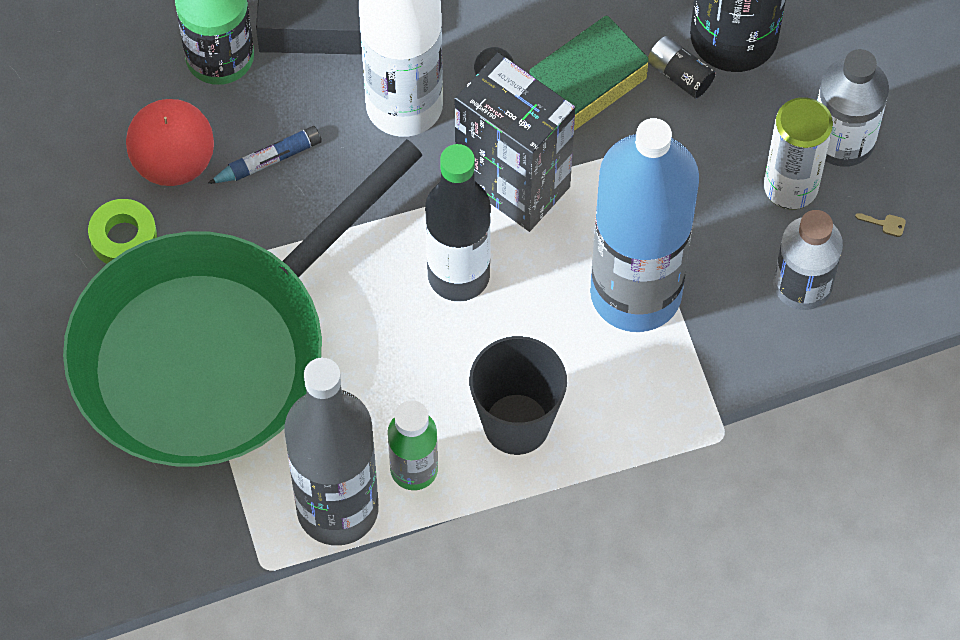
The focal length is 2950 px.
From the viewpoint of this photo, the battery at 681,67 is 9.4 feet away.
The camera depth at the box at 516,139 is 8.8 feet.
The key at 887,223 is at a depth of 9.3 feet.
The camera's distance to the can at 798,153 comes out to 9.0 feet.
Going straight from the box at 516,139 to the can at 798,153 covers 0.9 feet.
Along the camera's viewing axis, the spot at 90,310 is 9.1 feet out.
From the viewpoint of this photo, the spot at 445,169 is 8.5 feet away.
